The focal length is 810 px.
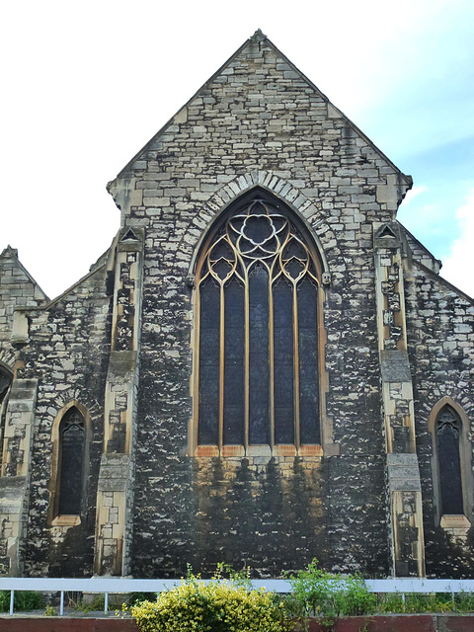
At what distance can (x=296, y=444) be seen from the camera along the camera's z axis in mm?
15945

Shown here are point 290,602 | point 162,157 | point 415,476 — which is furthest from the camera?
point 162,157

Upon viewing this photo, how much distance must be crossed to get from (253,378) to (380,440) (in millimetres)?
2812

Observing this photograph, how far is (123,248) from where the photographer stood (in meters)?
16.7

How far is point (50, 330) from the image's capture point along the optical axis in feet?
55.6

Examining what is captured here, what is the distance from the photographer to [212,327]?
1677 cm

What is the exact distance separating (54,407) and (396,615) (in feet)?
26.9

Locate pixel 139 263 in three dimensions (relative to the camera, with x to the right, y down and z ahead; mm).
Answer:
(-2007, -1090, 16703)

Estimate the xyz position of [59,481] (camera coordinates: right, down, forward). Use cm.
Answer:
(-353, 330, 1614)

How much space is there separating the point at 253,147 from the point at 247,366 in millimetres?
4861

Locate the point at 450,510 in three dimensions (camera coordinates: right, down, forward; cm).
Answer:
(415, 377, 1571)

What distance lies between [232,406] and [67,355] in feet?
11.8

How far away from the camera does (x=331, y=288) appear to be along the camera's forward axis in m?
16.7

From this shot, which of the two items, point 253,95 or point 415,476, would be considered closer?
point 415,476

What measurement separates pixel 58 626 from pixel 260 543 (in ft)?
16.0

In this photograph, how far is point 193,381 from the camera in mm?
16250

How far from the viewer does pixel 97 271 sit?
17.3 meters

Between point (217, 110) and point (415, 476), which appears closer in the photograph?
point (415, 476)

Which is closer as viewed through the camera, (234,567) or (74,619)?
(74,619)

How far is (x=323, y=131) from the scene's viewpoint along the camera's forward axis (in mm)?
17719

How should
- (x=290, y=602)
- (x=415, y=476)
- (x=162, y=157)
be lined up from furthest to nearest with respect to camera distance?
1. (x=162, y=157)
2. (x=415, y=476)
3. (x=290, y=602)

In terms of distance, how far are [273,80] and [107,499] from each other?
9.79 metres

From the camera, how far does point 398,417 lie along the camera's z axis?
15367mm
